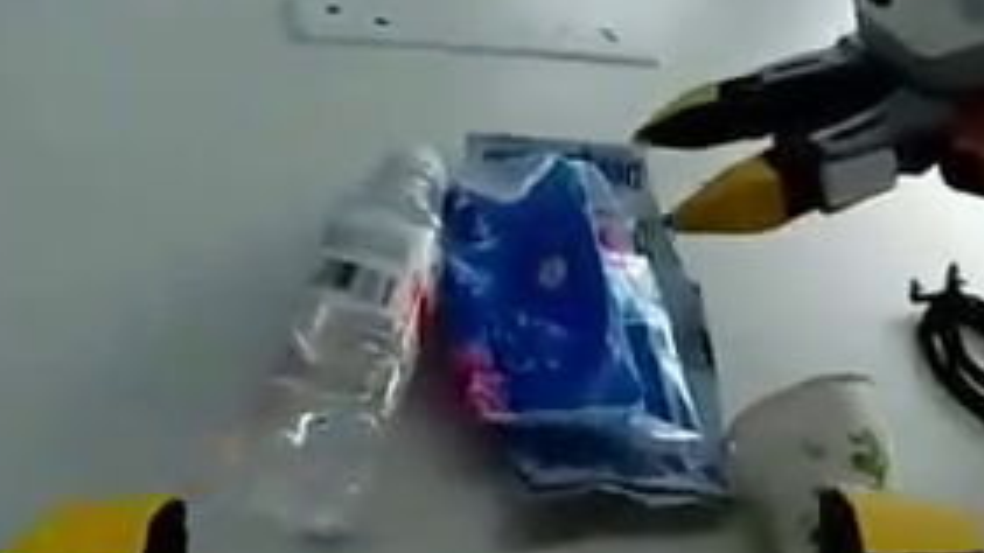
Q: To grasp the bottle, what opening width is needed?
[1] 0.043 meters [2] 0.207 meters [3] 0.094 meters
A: [1]
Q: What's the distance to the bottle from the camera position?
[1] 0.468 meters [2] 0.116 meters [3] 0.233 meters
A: [3]
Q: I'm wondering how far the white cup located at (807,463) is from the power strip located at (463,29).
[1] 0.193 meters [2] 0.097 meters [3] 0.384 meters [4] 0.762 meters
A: [3]
